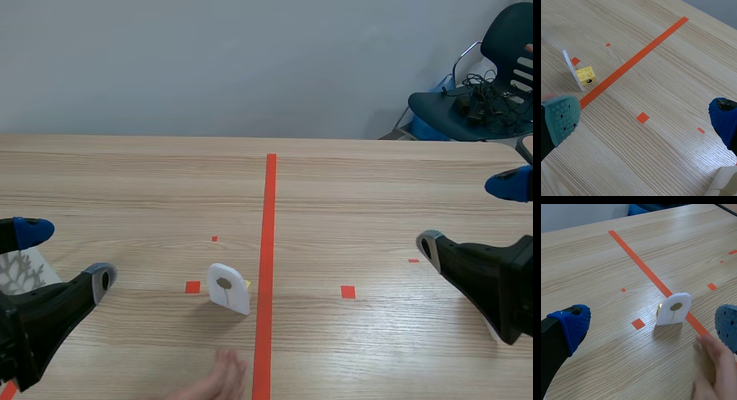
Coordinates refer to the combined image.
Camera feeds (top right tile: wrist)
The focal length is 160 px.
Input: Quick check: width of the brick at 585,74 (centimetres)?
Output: 3.5 centimetres
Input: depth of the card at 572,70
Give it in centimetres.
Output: 31.9 centimetres
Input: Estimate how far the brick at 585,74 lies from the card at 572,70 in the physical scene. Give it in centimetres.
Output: 2.7 centimetres
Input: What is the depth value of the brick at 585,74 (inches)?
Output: 13.3 inches
